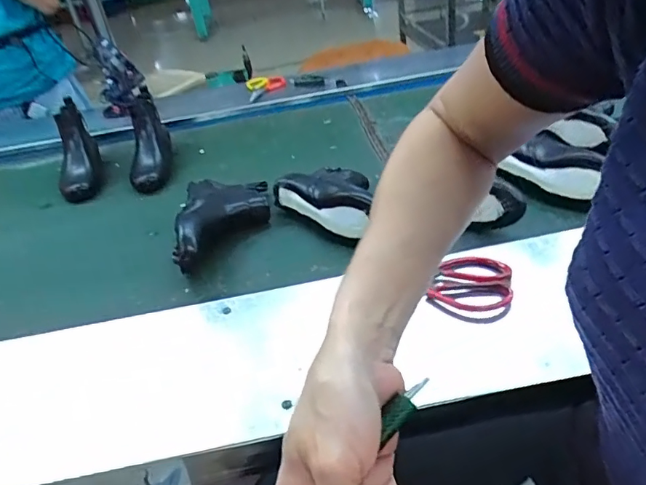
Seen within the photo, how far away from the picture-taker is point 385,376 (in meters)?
0.277

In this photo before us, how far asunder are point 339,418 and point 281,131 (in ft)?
3.503

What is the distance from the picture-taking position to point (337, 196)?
2.552 feet

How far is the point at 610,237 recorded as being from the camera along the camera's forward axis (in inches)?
8.71

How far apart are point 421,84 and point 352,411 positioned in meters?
1.222

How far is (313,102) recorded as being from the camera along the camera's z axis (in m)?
1.332

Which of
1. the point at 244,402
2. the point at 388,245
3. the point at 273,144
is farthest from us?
the point at 273,144

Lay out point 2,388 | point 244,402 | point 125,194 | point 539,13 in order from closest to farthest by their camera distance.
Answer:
point 539,13
point 2,388
point 244,402
point 125,194

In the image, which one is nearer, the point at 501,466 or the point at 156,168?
the point at 501,466

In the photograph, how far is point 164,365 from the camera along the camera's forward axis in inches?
27.62

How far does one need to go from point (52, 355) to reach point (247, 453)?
32.7 cm

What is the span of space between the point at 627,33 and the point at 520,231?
20.84 inches

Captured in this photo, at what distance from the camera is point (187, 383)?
725 mm

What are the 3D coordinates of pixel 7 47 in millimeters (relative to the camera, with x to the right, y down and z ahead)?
(-916, -565, 1451)

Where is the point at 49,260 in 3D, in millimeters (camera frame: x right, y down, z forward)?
(-559, 36, 1021)

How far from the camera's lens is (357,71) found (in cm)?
142.1

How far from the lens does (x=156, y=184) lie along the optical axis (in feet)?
3.582

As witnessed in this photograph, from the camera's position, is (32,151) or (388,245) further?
(32,151)

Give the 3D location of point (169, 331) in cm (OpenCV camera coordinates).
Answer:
(-21.1, 12.2, 68.6)

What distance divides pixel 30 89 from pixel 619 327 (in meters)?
1.707

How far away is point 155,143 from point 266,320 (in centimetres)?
62.0

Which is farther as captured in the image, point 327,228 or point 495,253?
point 327,228

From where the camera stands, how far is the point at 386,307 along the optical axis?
0.299 metres
